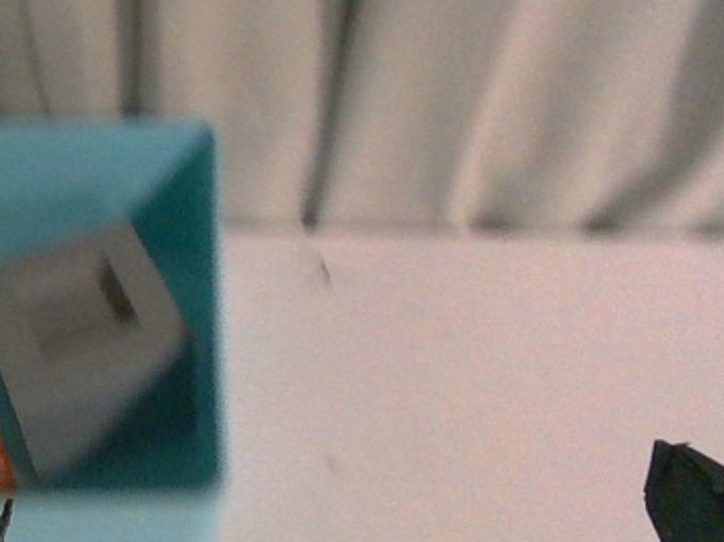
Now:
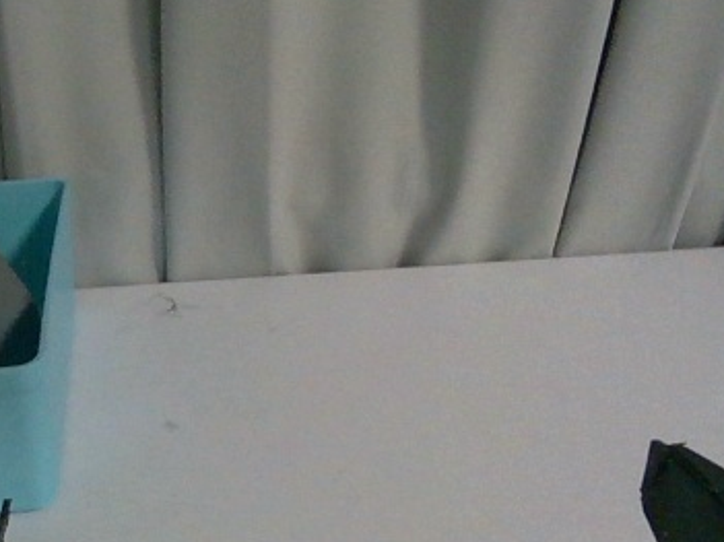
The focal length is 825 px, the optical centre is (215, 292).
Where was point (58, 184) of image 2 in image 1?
[207, 130]
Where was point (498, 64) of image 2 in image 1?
out of view
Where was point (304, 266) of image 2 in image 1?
[478, 220]
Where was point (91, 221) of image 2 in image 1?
[236, 162]
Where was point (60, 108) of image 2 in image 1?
[218, 37]
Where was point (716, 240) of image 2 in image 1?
out of view
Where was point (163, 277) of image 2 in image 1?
[308, 219]
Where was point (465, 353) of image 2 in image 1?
[676, 381]
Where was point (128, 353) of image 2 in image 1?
[276, 341]
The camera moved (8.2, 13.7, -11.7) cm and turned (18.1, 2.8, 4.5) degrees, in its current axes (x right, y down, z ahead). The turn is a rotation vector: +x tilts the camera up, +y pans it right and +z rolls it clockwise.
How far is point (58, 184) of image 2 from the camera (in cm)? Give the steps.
Match in image 1: (207, 130)
Lens distortion: small
With the camera's turn undone = (207, 130) rotated by (-18.1, -2.8, -4.5) degrees = (164, 396)
Shift in y = 396 - 184 = 212 px
Pixels from centre = 396 - 292 = 104 px
Depth = (focal length × move down - pixels from centre × move ahead) / shift = (825 × 13.7 - 104 × (-11.7)) / 212 = (11302.5 - (-1216.8)) / 212 = 12519.3 / 212 = 59.1 cm
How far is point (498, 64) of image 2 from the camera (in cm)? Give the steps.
Match in image 1: out of view, so can't triangulate
Estimated depth ≈ 57.5 cm
